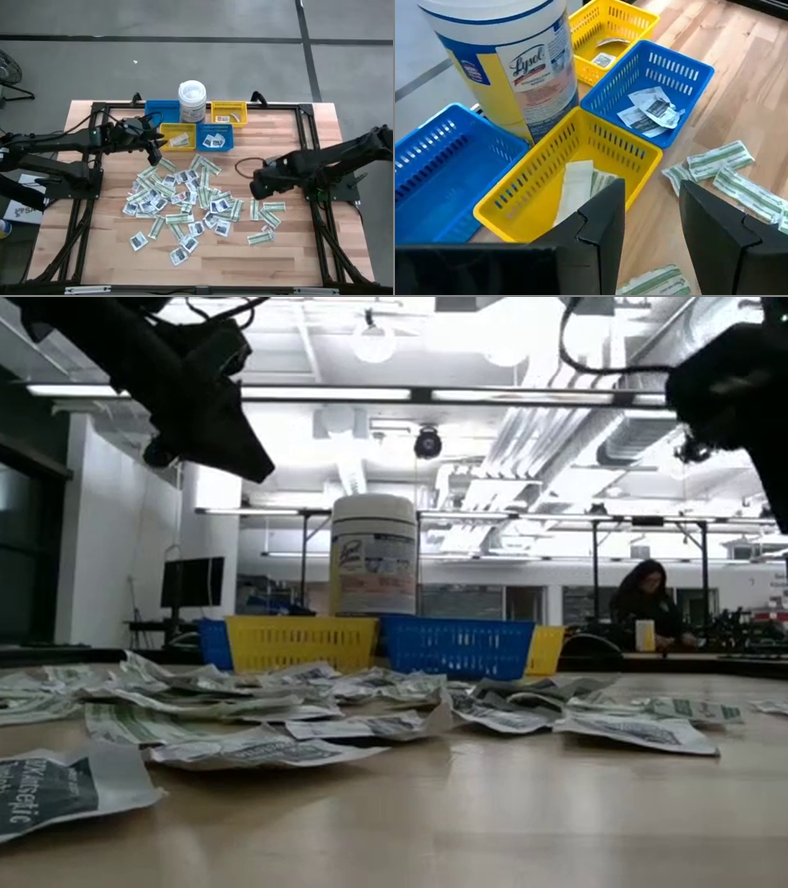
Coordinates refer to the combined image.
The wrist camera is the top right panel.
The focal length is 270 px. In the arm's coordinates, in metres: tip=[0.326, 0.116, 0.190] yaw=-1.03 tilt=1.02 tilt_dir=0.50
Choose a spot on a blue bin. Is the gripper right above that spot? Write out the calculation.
Blue bin: at (650, 85)
Where the gripper would land: (629, 289)
Gap right in the image ≈ 0.027 m
Gap up in the image ≈ 0.272 m
Image right, in the arm's axes = (cos(yaw), sin(yaw)) = (cos(-1.03), sin(-1.03)) = (0.515, -0.857)
Image up, in the arm's axes = (-sin(yaw), cos(yaw)) = (0.857, 0.515)
Move = gap right × image right + gap up × image up = 0.027 × (0.515, -0.857) + 0.272 × (0.857, 0.515) = (0.247, 0.117) m
Goal = tip + move = (0.326, 0.116) + (0.247, 0.117) = (0.573, 0.233) m
Length of the move = √(0.247² + 0.117²) = 0.273 m
Lined up (within 0.02 m)? 0.273 ≥ 0.02, so no
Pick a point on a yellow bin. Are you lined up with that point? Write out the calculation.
Yellow bin: at (543, 184)
Where the gripper would land: (629, 289)
Gap right in the image ≈ -0.099 m
Gap up in the image ≈ 0.104 m
Image right, in the arm's axes = (cos(yaw), sin(yaw)) = (cos(-1.03), sin(-1.03)) = (0.515, -0.857)
Image up, in the arm's axes = (-sin(yaw), cos(yaw)) = (0.857, 0.515)
Move = gap right × image right + gap up × image up = -0.099 × (0.515, -0.857) + 0.104 × (0.857, 0.515) = (0.038, 0.138) m
Goal = tip + move = (0.326, 0.116) + (0.038, 0.138) = (0.364, 0.254) m
Length of the move = √(0.038² + 0.138²) = 0.143 m
Lined up (within 0.02 m)? 0.143 ≥ 0.02, so no
